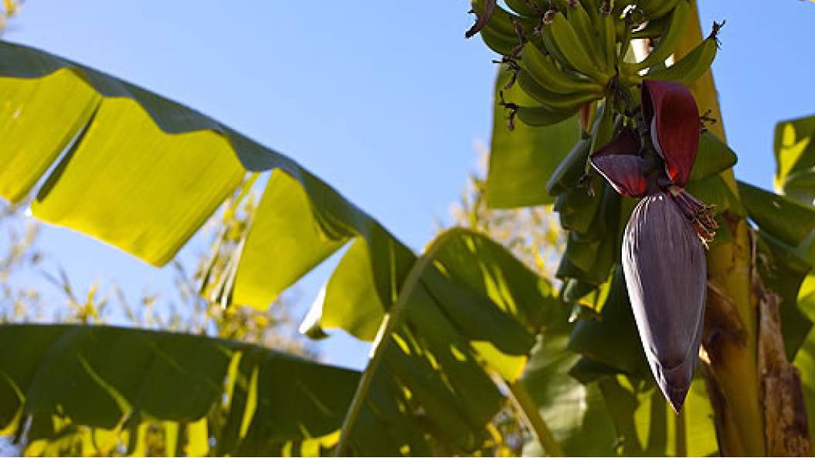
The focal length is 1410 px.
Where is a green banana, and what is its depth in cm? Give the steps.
Location: (552, 73)
Edge pixels: (521, 56), (601, 90)
Size in the image = sqrt((601 - 521)**2 + (90 - 56)**2) = 87 px
Actual size ~ 10.0 cm
Depth = focal length * actual size / size in the image = 1410 * 10.0 / 87 = 162.1 cm
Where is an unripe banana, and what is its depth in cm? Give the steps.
Location: (555, 96)
Edge pixels: (518, 85), (599, 98)
Size in the image = sqrt((599 - 518)**2 + (98 - 85)**2) = 82 px
Actual size ~ 9.7 cm
Depth = focal length * actual size / size in the image = 1410 * 9.7 / 82 = 166.8 cm
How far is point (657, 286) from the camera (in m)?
1.25
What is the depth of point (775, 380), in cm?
237.9
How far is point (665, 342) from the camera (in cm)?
123.2
